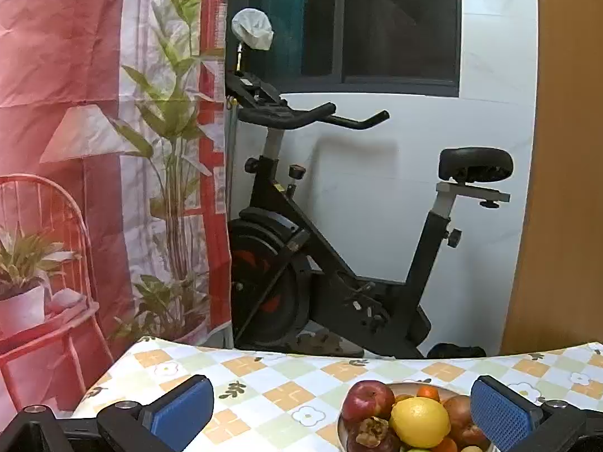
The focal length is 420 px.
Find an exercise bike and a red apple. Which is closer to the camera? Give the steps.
Exercise bike: at (278, 290), depth ≈ 130.0 cm
Red apple: at (371, 398), depth ≈ 44.4 cm
Depths: 44.4 < 130.0
Closer: red apple
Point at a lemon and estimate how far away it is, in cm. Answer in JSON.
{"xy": [421, 421], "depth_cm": 38.3}
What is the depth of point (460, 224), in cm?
129.6
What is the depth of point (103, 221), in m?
0.767
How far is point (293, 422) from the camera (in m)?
0.479
